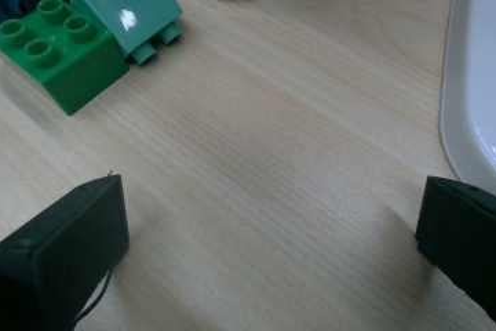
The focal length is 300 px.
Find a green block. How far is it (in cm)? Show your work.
Location: (61, 46)
Opposite edges: (35, 79), (90, 19)
Apparent span = √((90 − 35)² + (79 − 19)²) = 81 px
Actual span ≈ 2.9 cm
Distance from the camera = focal length × actual span ÷ apparent span = 300 × 2.9 ÷ 81 = 10.7 cm
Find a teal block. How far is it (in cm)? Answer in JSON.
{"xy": [138, 19], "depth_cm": 11.7}
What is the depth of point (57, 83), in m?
0.105
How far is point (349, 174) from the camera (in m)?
0.107
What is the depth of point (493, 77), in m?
0.111
